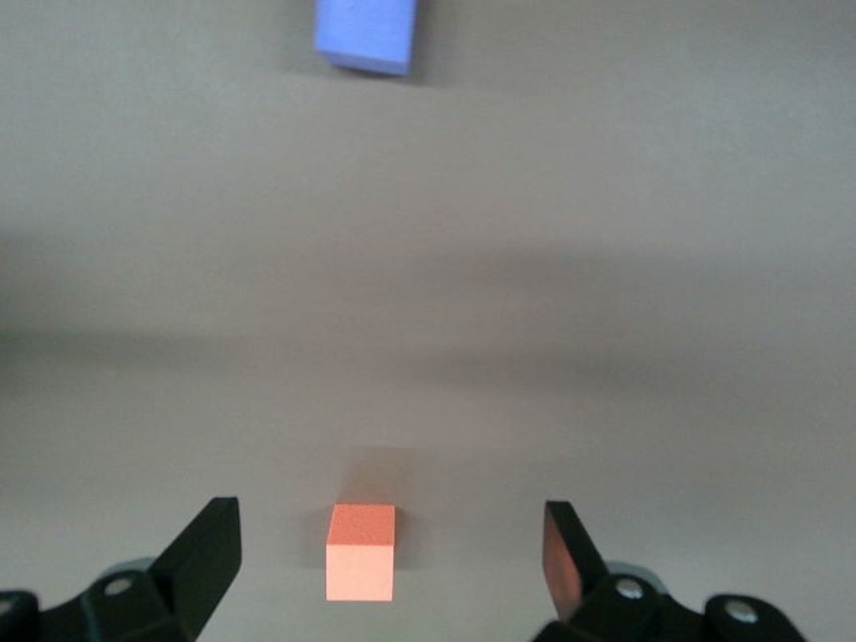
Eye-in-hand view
the blue block at pixel (361,34) horizontal offset from tool tip	32 mm left
end effector lateral offset to the orange block at pixel (361,538)	49 mm left
axial distance tip to the blue block at pixel (361,34)	192 mm
